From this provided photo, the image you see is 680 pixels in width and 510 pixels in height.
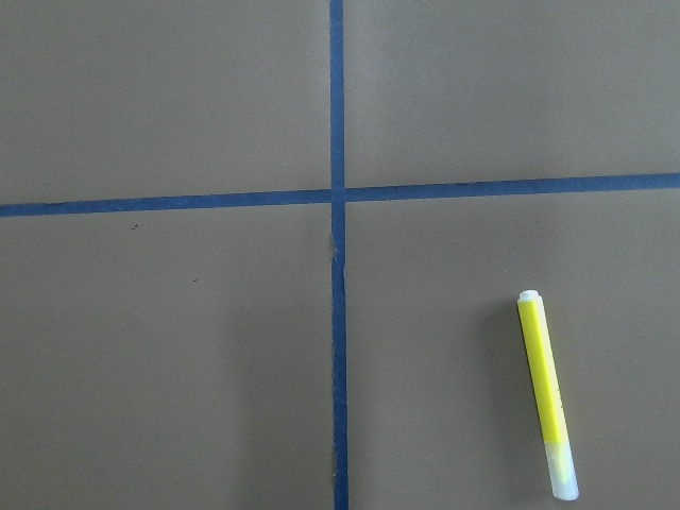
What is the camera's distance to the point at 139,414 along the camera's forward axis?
1.213ft

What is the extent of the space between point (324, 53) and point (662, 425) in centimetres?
35.1

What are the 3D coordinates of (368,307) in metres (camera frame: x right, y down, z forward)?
(0.019, 0.039, 0.353)

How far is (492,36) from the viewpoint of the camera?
0.358m

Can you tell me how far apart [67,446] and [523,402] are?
339mm

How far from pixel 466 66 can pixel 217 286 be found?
0.246 metres

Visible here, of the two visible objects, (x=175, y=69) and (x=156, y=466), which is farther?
(x=175, y=69)

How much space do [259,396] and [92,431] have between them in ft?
0.441

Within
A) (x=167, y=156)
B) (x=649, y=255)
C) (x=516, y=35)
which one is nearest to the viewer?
(x=649, y=255)

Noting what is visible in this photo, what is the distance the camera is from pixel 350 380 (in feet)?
1.149

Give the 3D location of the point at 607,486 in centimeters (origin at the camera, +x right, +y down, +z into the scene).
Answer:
(17.5, 15.3, 32.1)

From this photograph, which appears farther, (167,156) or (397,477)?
(167,156)

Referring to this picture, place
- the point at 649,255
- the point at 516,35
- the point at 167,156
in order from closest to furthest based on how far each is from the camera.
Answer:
the point at 649,255
the point at 516,35
the point at 167,156

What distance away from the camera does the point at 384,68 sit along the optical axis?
36.8 centimetres

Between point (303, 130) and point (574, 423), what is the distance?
0.281m

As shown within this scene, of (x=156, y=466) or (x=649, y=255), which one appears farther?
(x=156, y=466)

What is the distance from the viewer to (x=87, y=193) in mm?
393

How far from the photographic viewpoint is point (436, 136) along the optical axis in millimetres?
358

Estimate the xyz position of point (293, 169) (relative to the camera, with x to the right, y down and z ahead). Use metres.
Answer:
(-0.036, -0.063, 0.370)

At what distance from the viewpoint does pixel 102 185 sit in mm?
392

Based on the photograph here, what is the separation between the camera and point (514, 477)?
0.329 metres

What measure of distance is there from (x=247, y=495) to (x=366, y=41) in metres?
0.346

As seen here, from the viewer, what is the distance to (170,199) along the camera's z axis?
0.382m
